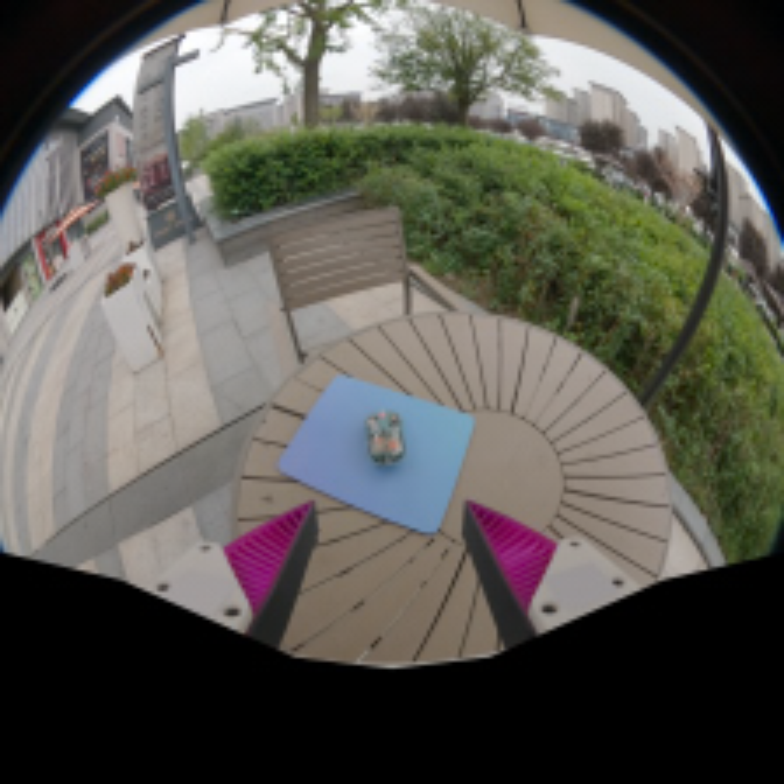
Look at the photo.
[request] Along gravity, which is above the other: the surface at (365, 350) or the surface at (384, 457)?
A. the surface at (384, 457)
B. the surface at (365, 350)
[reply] A. the surface at (384, 457)
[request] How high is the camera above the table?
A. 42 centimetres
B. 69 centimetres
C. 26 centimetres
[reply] A. 42 centimetres
